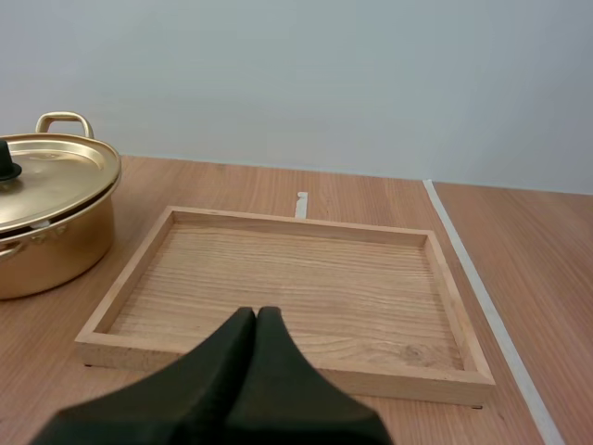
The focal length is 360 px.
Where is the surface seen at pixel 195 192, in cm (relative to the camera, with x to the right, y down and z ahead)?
(-12.0, -3.9, 41.8)

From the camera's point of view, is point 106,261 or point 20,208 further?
point 106,261

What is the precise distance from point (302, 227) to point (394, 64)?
0.700 ft

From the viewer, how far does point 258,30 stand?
15.08 inches

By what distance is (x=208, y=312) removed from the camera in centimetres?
26.5

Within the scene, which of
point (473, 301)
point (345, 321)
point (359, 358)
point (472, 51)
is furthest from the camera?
point (472, 51)

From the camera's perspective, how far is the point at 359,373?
0.713 ft

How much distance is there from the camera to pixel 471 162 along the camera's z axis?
0.46 meters

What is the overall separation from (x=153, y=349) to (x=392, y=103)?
358mm

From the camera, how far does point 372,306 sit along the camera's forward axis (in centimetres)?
28.1

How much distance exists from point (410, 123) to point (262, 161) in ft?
0.63

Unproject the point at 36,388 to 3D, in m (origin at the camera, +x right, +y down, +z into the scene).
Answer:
(-0.161, 0.100, 0.218)

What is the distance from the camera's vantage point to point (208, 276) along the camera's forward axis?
0.967 feet

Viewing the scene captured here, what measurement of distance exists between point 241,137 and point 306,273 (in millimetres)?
230

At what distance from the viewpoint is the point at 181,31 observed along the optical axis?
389mm

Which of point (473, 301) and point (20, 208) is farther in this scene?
point (473, 301)

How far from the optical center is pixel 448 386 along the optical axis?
21.8 centimetres

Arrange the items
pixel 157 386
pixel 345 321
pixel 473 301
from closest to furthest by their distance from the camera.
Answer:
pixel 157 386, pixel 345 321, pixel 473 301

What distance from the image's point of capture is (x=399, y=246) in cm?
34.4

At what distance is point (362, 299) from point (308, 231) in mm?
90

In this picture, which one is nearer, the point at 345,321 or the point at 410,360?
the point at 410,360

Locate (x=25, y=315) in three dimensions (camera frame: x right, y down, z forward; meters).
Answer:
(-0.201, 0.066, 0.261)

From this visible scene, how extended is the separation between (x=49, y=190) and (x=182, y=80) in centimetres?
21.6
